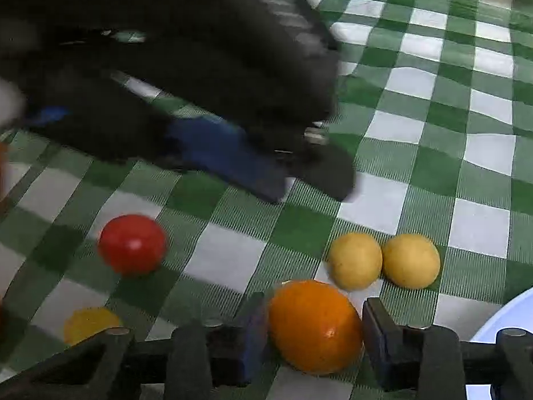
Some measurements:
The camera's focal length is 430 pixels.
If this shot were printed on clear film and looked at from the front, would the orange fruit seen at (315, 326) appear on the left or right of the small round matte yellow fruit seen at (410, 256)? left
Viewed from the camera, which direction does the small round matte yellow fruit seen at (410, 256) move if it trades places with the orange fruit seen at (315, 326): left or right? left
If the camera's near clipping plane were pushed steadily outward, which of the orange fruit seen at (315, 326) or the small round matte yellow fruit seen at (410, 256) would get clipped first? the orange fruit
